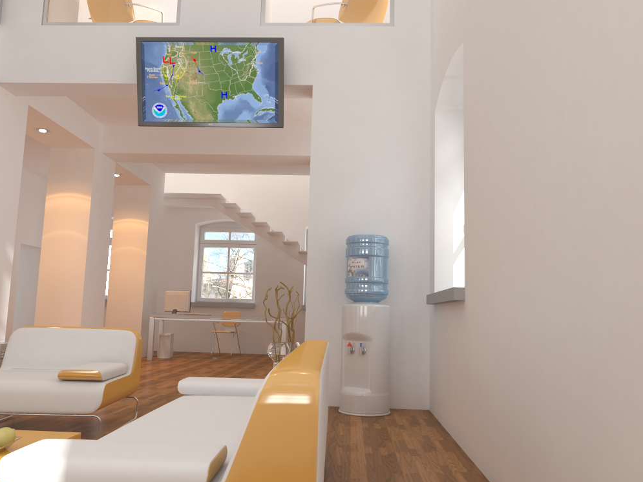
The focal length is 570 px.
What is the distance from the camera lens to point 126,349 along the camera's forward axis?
4128 millimetres

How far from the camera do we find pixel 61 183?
7.86 metres

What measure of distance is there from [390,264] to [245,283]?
899cm

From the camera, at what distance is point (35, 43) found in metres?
5.70

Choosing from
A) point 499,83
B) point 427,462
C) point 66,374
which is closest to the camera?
point 499,83

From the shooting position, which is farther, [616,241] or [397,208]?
[397,208]

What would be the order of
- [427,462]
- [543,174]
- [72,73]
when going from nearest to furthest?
1. [543,174]
2. [427,462]
3. [72,73]

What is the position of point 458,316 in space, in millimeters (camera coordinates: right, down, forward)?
(902, 495, 3768)

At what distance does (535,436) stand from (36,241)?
1120 centimetres

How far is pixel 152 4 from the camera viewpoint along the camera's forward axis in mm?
5719

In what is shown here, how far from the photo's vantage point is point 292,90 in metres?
5.64

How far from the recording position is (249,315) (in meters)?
11.6

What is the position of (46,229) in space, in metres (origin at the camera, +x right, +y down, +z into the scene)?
(-3.72, -0.15, 7.78)

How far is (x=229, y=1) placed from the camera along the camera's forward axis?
5658mm

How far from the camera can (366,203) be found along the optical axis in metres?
5.32

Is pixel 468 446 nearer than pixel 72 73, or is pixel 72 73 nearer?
pixel 468 446

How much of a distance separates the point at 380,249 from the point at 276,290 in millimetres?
1117

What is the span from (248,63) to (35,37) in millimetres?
2233

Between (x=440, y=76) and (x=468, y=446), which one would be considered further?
(x=440, y=76)

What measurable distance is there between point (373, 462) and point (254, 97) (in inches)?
138

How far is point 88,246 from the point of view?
7.78m

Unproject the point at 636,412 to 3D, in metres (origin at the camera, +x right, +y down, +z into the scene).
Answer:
(0.78, 0.42, 1.41)

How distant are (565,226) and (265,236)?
944 cm
